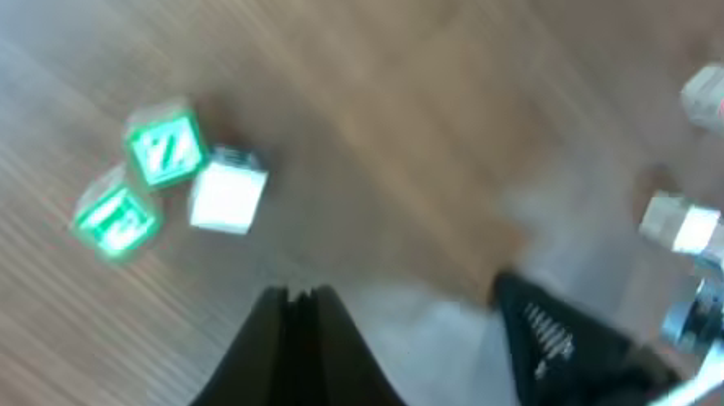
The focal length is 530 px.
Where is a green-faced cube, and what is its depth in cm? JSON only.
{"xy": [163, 136], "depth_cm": 24.4}
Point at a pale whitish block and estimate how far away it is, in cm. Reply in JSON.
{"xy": [229, 185], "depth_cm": 25.8}
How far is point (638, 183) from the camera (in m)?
0.37
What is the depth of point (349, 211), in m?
0.32
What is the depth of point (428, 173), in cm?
32.1
